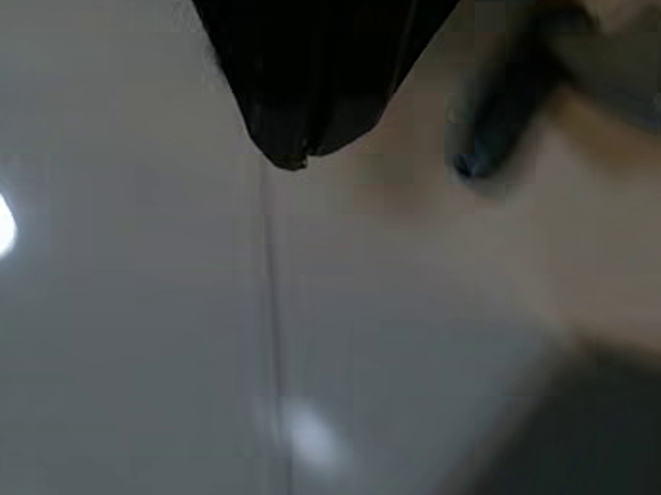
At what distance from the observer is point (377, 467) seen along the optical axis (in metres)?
0.899

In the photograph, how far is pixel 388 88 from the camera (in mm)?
82

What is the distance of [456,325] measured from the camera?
0.929 metres

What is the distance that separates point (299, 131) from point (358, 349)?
80.9 cm

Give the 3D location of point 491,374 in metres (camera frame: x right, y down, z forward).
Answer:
(0.193, 0.156, 0.948)

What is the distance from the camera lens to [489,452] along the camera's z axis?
0.943 metres

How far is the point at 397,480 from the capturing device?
0.908 meters

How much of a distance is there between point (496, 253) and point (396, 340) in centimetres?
16.4

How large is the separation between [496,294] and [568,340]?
120 millimetres

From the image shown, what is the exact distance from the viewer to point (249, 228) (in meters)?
0.839

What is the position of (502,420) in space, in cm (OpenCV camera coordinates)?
(20.9, 21.3, 95.8)

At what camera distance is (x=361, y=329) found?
886mm

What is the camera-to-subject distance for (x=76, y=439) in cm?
81.1

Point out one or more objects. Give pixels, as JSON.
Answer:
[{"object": "glossy tile floor", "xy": [101, 418]}]
